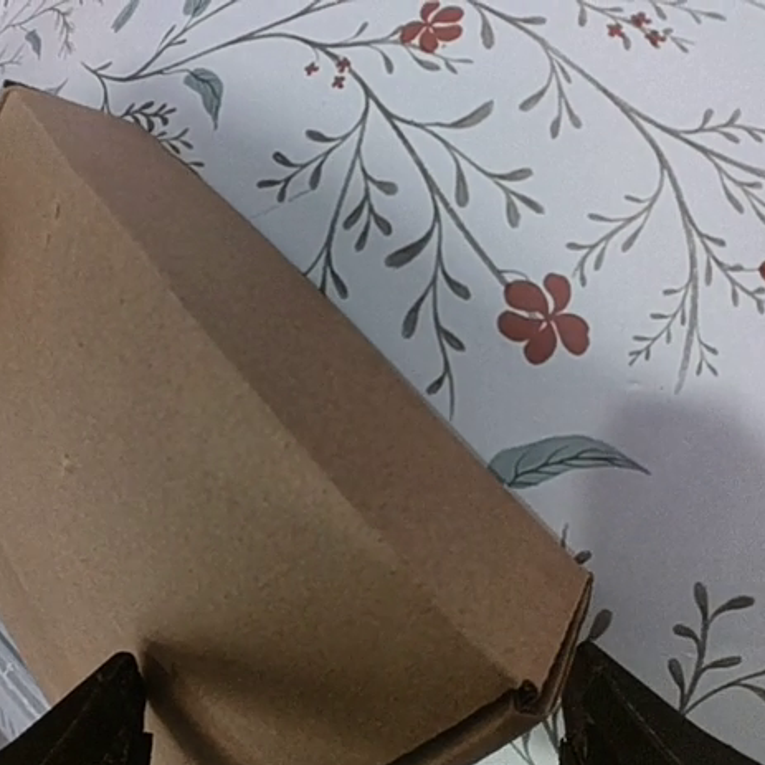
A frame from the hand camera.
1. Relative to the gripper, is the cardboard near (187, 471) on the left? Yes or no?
yes
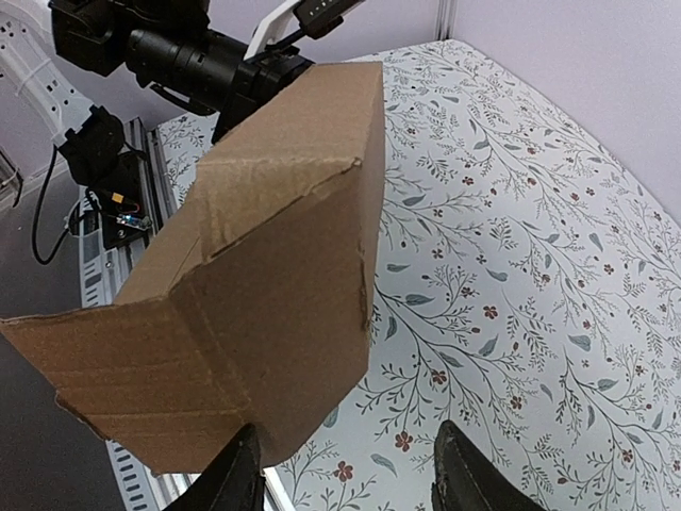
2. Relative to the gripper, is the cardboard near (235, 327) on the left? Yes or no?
yes
